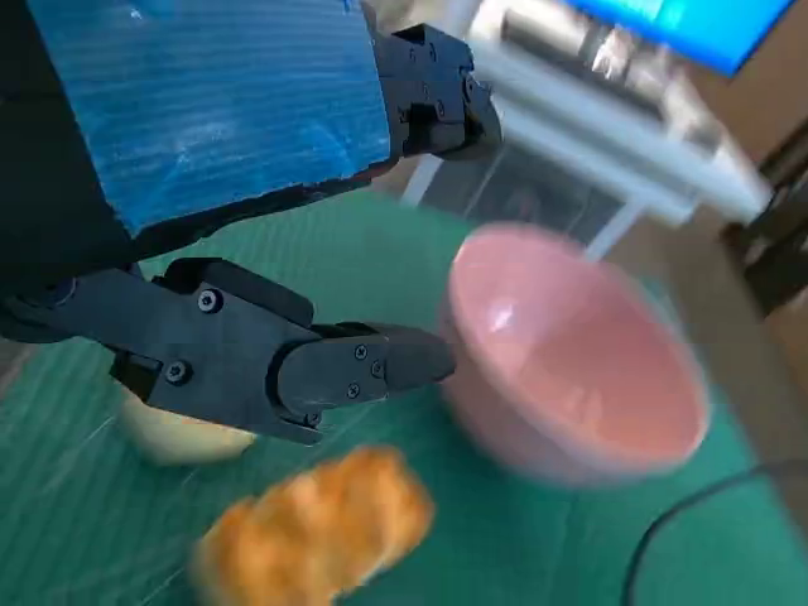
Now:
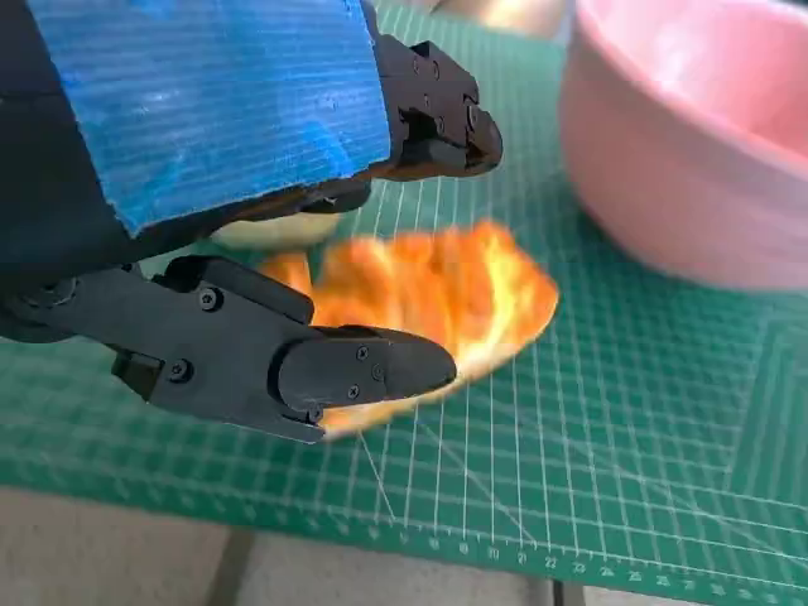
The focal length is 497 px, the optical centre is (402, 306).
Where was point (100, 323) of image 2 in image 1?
on the gripper
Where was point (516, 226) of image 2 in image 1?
[391, 417]
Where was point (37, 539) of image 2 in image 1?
out of view
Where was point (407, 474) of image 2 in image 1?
out of view
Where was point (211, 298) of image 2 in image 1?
on the gripper
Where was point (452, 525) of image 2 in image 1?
out of view
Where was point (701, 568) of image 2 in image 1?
out of view
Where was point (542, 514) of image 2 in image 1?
out of view
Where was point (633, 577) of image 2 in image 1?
out of view
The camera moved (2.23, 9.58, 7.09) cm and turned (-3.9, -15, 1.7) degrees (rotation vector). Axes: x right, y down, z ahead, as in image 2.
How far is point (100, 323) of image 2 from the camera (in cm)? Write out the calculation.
Same point in image 1: it moves with the camera, so can't triangulate
Estimated depth ~ 6.7 cm
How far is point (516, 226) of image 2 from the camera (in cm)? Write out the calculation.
Same point in image 1: (391, 417)
Lens distortion: small
With the camera's turn undone = (391, 417) rotated by (3.9, 15, -1.7) degrees = (526, 383)
Shift in y = 383 - 226 = 157 px
Pixels from centre = 383 - 306 = 77 px
Depth = (focal length * move down - pixels from centre * move ahead) / shift = (497 * 9.58 - 77 * 7.09) / 157 = (4761.26 - 545.93) / 157 = 4215.33 / 157 = 26.8 cm
